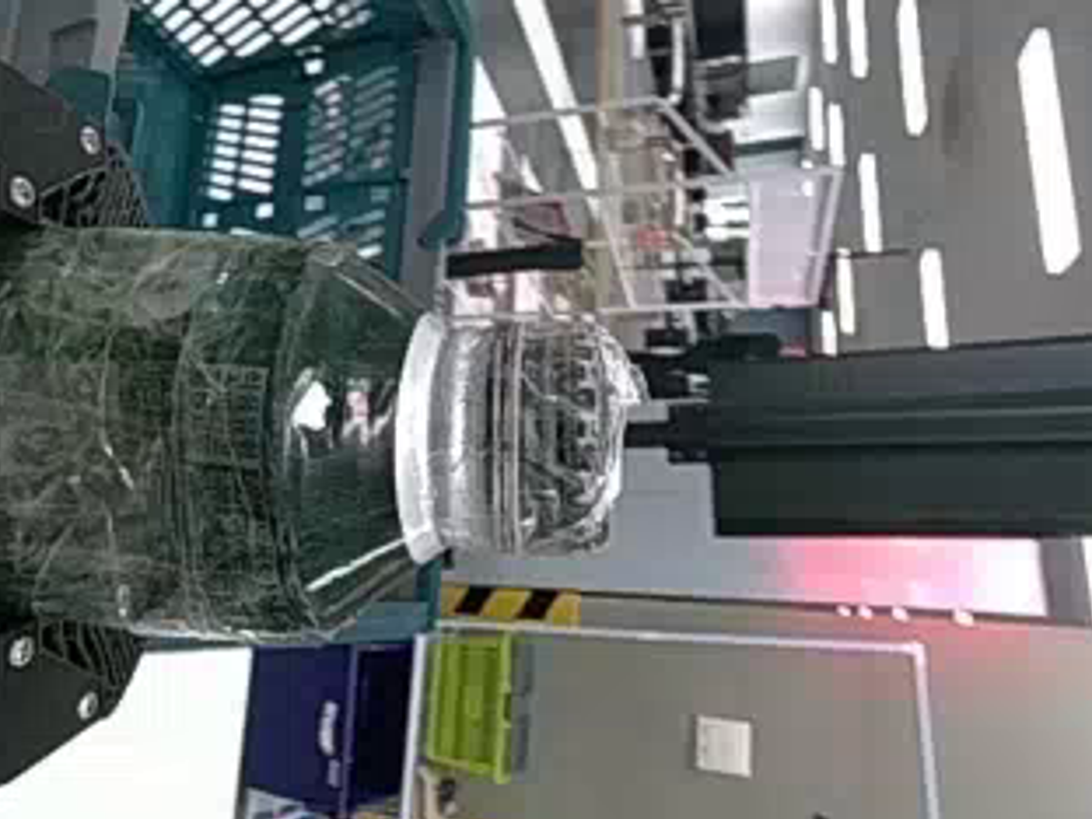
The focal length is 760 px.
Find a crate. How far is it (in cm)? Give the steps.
Location: (481, 663)
Opposite edges: (474, 776), (485, 633)
Size in pixels = √((485 − 474)² + (776 − 633)²) = 143 px
True size ≈ 33.1 cm
Depth = focal length × true size / size in pixels = 760 × 33.1 / 143 = 175.9 cm
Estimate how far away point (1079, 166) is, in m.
3.419
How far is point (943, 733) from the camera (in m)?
1.717
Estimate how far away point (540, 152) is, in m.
4.863
